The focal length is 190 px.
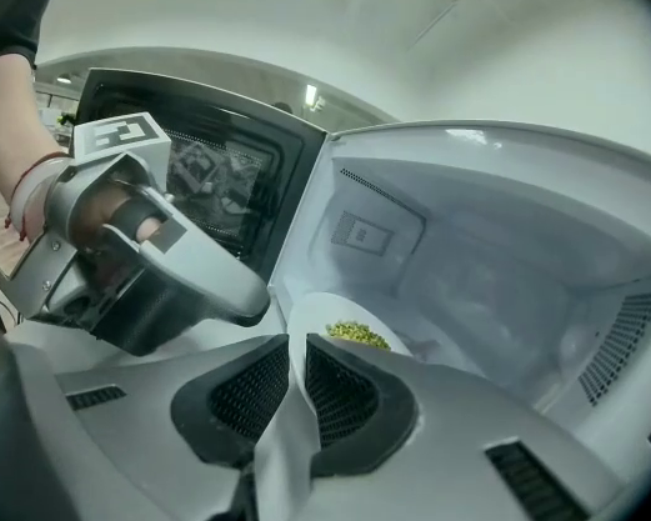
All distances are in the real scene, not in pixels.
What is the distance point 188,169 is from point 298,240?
0.566ft

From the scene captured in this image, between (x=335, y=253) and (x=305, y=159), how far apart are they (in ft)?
0.524

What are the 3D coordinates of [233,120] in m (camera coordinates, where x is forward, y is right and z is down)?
(0.165, -0.102, -0.160)

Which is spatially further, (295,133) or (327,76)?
(327,76)

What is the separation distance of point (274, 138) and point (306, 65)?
2.249m

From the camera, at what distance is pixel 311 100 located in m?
2.735

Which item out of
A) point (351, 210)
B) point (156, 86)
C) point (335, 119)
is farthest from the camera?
point (335, 119)

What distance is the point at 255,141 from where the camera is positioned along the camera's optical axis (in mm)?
187

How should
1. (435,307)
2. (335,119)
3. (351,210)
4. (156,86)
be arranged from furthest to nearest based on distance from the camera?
(335,119) → (435,307) → (351,210) → (156,86)

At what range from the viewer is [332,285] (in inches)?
12.31

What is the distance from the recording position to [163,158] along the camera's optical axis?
87 mm

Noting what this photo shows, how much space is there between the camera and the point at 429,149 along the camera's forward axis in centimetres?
10.9

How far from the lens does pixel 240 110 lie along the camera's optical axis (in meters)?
0.161

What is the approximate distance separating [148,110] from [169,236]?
213 mm

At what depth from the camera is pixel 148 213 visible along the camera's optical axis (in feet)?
0.238

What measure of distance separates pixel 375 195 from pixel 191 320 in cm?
27.2

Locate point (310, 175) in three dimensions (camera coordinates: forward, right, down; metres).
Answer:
(0.224, -0.017, -0.107)

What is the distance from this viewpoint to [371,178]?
0.239 meters

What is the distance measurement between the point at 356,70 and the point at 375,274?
2347 mm

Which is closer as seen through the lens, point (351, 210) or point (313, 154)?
point (313, 154)

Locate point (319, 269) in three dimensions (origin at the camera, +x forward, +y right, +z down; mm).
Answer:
(298, -10, 14)

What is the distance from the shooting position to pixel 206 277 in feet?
0.278

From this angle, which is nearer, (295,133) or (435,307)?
(295,133)
